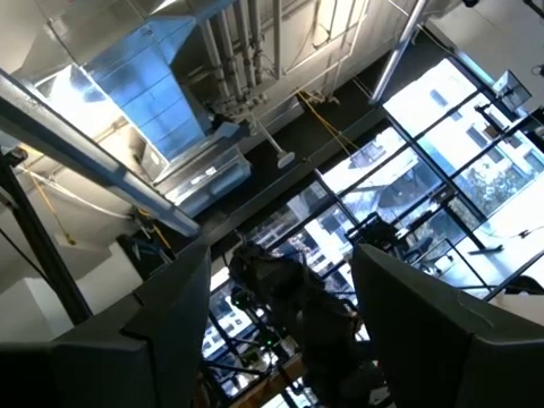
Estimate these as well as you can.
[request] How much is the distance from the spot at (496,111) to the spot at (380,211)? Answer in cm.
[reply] 163 centimeters.
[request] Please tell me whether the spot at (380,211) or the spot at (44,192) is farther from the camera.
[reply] The spot at (380,211).
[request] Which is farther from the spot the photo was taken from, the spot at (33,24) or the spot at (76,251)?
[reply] The spot at (76,251).
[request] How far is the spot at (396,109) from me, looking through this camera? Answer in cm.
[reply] 462 centimeters.
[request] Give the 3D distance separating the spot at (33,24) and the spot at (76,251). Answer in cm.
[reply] 315 centimeters.
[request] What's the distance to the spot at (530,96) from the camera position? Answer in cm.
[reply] 373 centimeters.
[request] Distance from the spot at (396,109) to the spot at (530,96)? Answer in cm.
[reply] 136 centimeters.
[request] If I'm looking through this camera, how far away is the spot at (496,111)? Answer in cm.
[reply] 408 centimeters.
